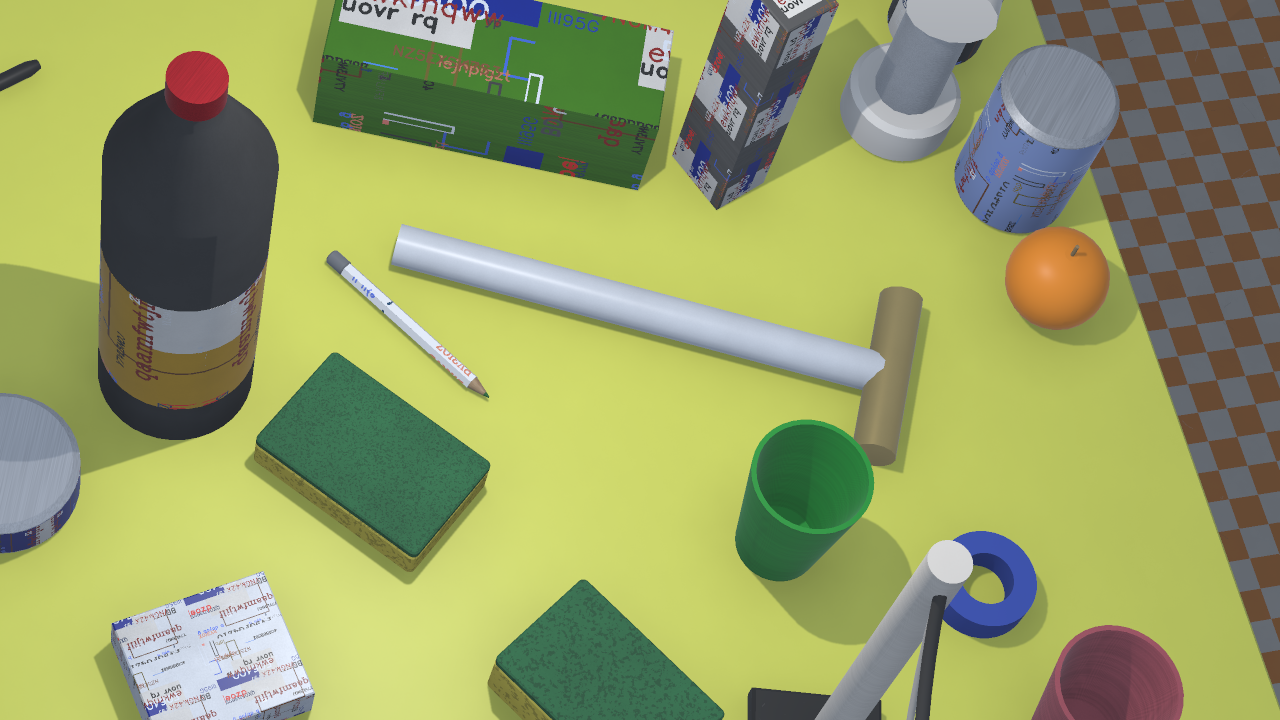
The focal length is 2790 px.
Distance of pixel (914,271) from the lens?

Its depth is about 1.73 metres.

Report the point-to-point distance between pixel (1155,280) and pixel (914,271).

approx 1.03 metres

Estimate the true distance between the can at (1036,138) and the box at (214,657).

Looks like 0.57 metres.

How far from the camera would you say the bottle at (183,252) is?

Maybe 1.40 metres.

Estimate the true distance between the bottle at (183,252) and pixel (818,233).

About 0.47 metres.

